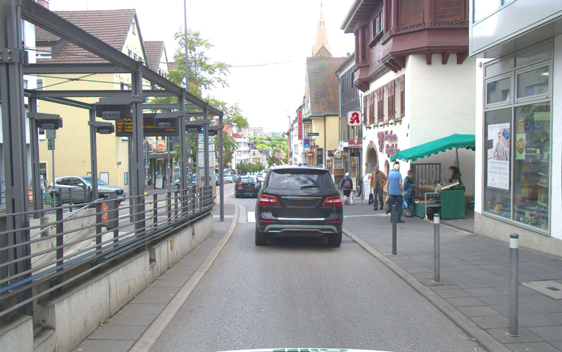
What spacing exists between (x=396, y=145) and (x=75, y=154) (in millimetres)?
24471

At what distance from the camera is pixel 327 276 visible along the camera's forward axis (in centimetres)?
724

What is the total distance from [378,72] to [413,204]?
310 inches

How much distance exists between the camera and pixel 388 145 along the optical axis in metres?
20.4

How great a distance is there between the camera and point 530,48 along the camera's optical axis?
30.0ft

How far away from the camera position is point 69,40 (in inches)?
174

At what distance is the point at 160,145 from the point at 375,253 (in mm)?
35901

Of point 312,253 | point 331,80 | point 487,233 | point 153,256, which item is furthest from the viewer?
point 331,80

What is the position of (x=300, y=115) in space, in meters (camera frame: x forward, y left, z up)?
(64.99, -2.10, 7.58)

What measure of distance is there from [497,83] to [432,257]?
14.4 ft

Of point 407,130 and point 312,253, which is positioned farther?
point 407,130

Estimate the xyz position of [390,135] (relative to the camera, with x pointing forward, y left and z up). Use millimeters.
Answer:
(19994, -4420, 1499)

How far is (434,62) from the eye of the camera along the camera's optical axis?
56.8 feet

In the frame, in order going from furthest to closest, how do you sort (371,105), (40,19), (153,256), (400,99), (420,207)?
(371,105) → (400,99) → (420,207) → (153,256) → (40,19)

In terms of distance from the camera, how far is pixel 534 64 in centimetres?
903

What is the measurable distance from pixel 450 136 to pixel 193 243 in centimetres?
994

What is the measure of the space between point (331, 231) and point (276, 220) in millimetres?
1146

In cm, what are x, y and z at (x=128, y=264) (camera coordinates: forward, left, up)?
(546, 182, -100)

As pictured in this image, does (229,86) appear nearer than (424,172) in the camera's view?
No

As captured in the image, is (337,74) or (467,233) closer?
(467,233)

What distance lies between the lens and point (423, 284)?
6.59m

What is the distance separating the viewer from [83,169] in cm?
3394

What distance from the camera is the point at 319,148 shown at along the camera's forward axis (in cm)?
5285
